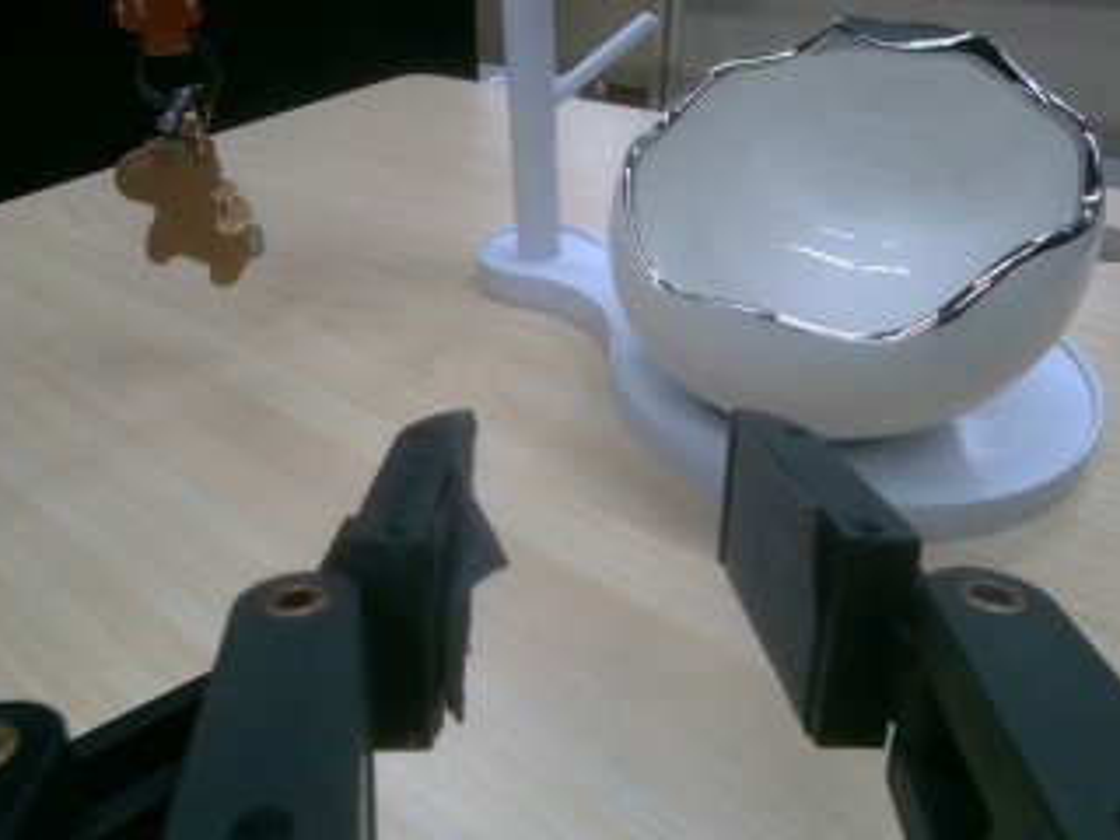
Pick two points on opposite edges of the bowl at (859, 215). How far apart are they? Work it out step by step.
Physical size: about 12.8 cm
Opposite edges: (628, 161), (1087, 286)
Size in pixels = sqrt((1087 - 628)^2 + (286 - 161)^2) = 476 px
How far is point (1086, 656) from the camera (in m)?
0.060
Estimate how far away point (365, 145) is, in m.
0.532
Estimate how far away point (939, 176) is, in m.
0.252
